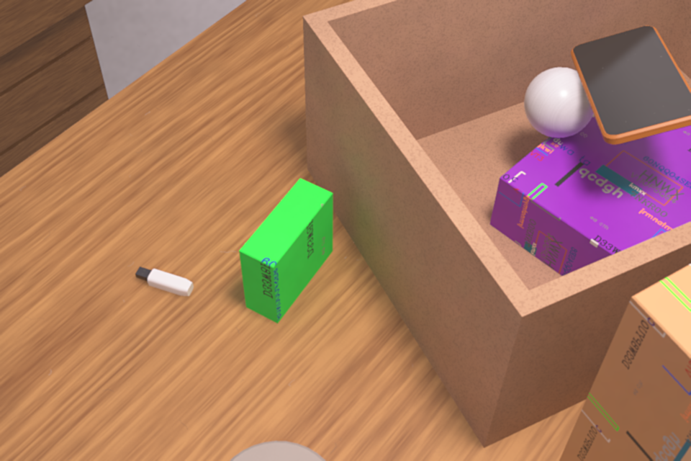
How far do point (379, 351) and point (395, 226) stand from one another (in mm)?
105

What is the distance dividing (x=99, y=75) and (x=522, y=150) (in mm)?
1111

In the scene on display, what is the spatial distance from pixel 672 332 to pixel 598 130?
40.2 cm

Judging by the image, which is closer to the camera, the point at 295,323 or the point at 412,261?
the point at 412,261

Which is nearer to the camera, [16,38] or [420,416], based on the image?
[420,416]

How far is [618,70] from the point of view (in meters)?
0.715

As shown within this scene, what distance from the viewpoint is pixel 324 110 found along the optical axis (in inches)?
28.73

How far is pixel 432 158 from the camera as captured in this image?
0.837 meters

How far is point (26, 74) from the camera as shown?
1.598 metres

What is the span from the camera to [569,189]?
73.5 centimetres

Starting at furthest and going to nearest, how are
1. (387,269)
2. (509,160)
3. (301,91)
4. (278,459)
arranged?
(301,91)
(509,160)
(387,269)
(278,459)

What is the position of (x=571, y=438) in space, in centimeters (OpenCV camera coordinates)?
(12.7, 11.7, 52.1)

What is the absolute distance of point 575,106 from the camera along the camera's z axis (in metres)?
0.730

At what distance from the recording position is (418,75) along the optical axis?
78.7 cm

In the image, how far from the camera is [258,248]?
2.230 feet

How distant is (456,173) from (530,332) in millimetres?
295

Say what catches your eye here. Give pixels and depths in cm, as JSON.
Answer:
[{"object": "ball", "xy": [557, 103], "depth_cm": 73.0}, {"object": "box", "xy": [287, 250], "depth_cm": 68.0}]

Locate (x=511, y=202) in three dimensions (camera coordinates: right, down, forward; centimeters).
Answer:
(13.4, -2.2, 75.0)
